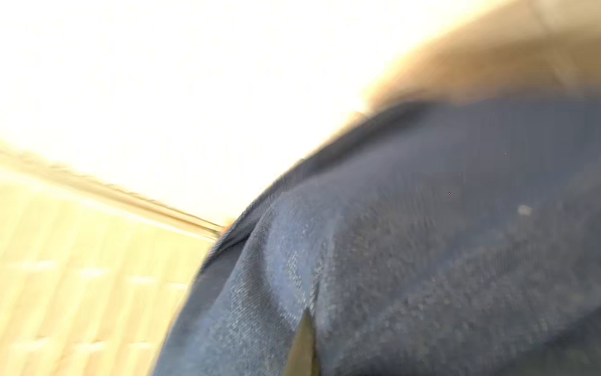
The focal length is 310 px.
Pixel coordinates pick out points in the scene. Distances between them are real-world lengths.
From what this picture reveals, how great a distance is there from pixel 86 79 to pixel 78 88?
0.028 meters

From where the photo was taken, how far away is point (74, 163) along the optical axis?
2.092ft

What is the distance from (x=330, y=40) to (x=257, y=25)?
6.2 centimetres

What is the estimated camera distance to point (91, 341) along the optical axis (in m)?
0.708

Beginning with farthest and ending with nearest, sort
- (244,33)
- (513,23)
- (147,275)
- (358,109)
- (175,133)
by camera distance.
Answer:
(147,275)
(175,133)
(358,109)
(244,33)
(513,23)

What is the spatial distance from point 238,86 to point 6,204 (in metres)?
0.575

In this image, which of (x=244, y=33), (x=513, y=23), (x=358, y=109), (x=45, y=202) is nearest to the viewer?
(x=513, y=23)

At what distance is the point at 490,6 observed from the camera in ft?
0.632

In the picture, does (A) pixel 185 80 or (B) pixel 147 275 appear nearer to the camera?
(A) pixel 185 80

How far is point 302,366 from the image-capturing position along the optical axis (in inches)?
2.97

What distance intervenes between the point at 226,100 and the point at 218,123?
53mm

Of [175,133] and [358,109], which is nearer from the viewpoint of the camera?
[358,109]

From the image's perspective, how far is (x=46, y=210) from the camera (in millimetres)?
676

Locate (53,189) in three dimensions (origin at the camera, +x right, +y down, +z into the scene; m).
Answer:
(-0.487, -0.002, 0.677)

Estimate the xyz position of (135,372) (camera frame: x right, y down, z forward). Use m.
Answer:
(-0.346, 0.361, 0.753)

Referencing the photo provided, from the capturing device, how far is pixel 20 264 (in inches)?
25.36

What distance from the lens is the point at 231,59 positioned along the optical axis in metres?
0.297

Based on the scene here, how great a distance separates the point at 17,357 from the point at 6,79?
18.63 inches

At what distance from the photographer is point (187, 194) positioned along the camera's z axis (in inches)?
26.66

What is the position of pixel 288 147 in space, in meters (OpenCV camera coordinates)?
(-0.015, -0.054, 0.425)

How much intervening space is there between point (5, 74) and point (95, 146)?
0.158 m

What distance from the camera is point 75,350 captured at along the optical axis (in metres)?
0.687

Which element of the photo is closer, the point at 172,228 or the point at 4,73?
the point at 4,73
